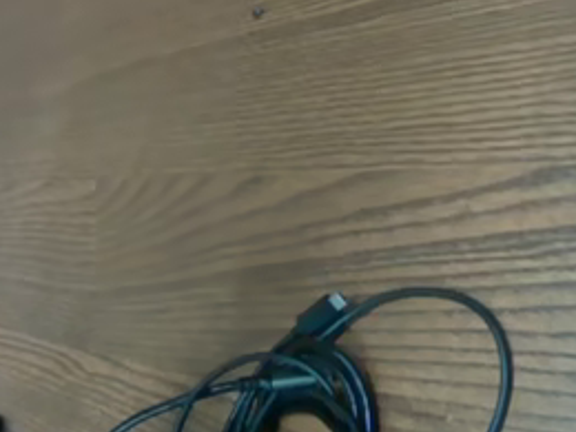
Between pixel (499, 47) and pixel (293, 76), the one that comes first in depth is pixel (499, 47).
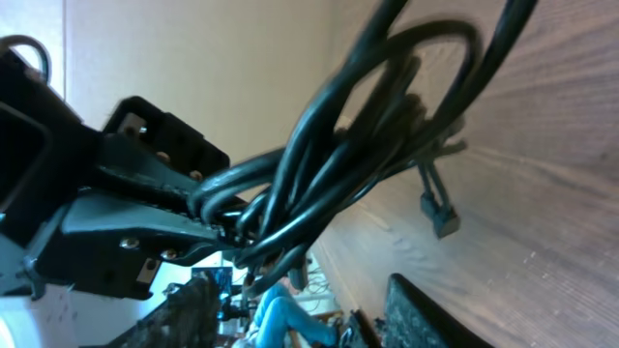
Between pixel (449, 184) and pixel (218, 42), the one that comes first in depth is pixel (449, 184).
